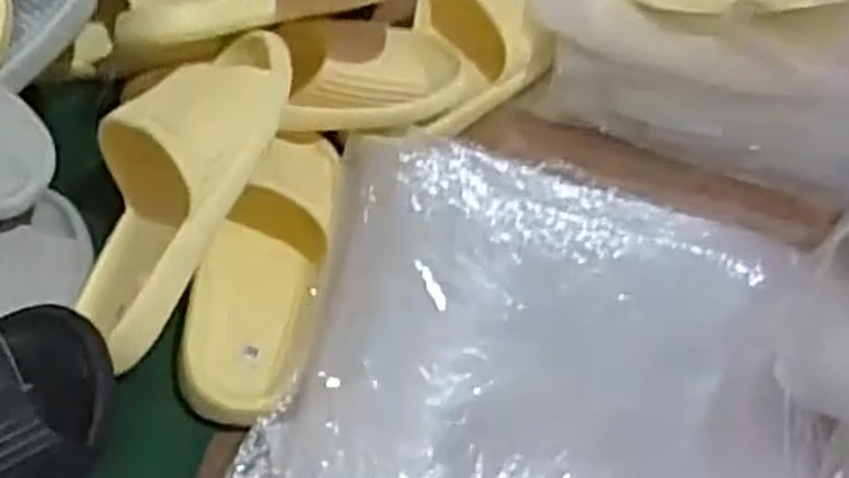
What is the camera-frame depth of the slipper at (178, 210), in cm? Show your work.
Opposite edges: (281, 39), (106, 348)
Physical size parallel to the image plane ≈ 22.9 cm
Apparent size = √((281 - 106)² + (348 - 39)²) = 355 px
Focal length ≈ 910 px
Distance from the camera = focal length · physical size / apparent size = 910 · 22.9 / 355 = 58.7 cm
